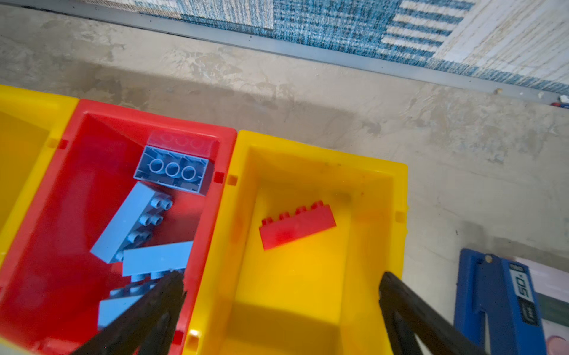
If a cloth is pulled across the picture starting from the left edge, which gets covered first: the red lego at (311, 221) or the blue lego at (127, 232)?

the blue lego

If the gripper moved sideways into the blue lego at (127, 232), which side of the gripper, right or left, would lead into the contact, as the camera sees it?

left

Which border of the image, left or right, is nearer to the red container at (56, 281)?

left

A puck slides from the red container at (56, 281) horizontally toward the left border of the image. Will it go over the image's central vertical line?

no

